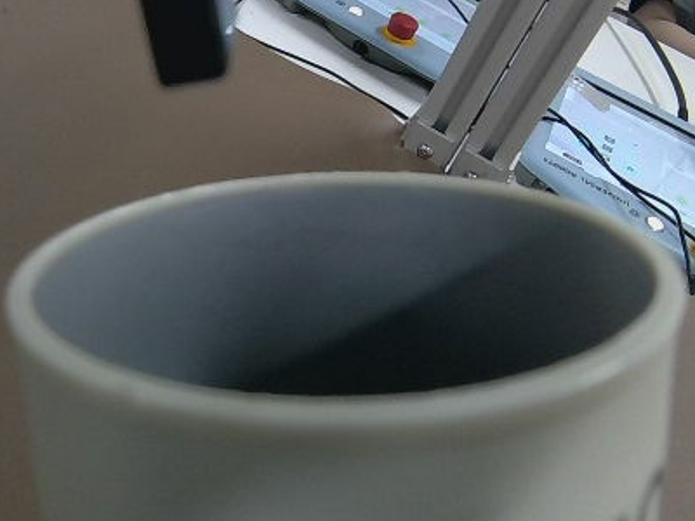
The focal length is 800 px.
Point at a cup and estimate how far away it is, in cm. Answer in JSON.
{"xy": [299, 372], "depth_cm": 14.8}
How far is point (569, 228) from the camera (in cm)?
12.3
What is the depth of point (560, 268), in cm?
12.5
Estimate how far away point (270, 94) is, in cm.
51.2
